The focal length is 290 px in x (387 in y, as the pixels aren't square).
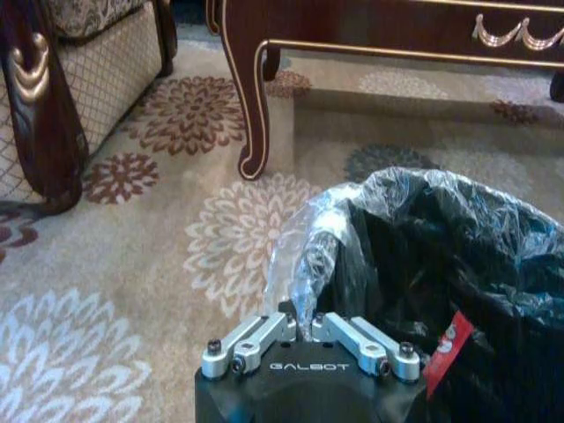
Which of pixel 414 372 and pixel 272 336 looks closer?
pixel 414 372

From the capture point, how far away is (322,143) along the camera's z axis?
1.054m

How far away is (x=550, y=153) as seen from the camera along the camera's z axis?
1.096 meters

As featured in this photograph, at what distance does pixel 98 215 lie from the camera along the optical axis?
0.746m

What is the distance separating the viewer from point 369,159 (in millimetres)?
1000

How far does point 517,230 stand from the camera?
0.218 metres

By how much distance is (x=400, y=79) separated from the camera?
5.011ft

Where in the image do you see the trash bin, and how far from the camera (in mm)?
(440,256), 241 mm

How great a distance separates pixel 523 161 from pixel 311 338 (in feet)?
4.098

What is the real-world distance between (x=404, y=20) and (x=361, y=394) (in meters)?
0.735

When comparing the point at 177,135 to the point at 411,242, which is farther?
the point at 177,135

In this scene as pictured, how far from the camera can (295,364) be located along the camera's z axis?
12.6cm

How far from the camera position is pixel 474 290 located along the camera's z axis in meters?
0.236

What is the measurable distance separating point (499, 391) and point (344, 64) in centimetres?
159.2

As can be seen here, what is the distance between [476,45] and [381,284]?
69.3cm

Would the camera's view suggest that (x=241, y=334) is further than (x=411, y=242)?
No

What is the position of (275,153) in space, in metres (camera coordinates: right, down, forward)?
(-0.034, -0.152, 0.988)

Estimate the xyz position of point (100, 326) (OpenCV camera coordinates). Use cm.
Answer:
(-36.1, 16.8, 55.4)
